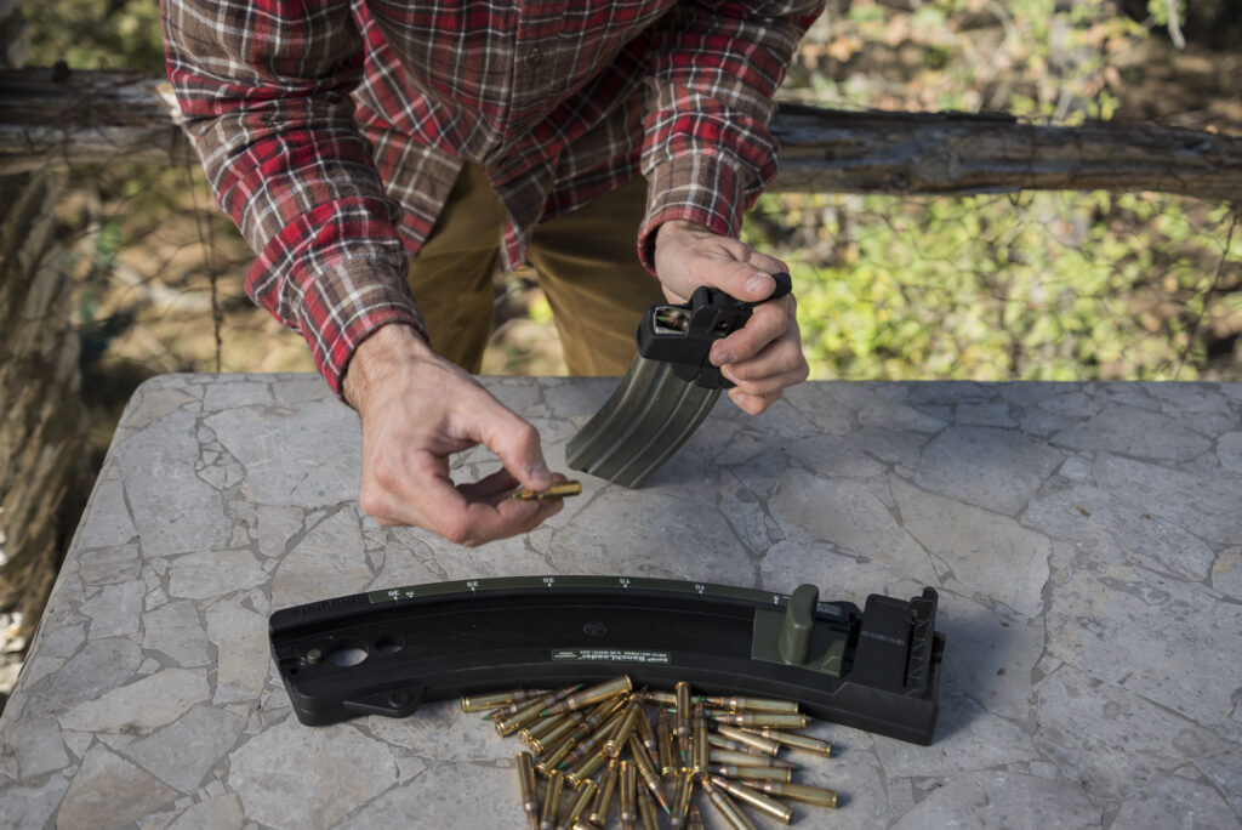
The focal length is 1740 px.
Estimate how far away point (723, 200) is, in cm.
120.8
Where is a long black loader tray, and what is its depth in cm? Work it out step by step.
Position in the image: (613, 644)
Edges: (274, 640), (940, 651)
Span in the image = sqrt((940 - 274)**2 + (651 - 640)**2) = 666 px
Real span ~ 39.7 cm
Distance from the camera = focal length * real span / span in the image = 1740 * 39.7 / 666 = 103.7 cm
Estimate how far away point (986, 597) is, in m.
1.12
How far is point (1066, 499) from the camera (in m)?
1.21
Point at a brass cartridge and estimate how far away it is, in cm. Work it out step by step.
Position in the image: (759, 720)
Edges: (707, 715), (807, 722)
Span in the image = sqrt((807 - 707)**2 + (722 - 715)**2) = 100 px
Real span ~ 5.8 cm
Distance from the camera = focal length * real span / span in the image = 1740 * 5.8 / 100 = 100.9 cm
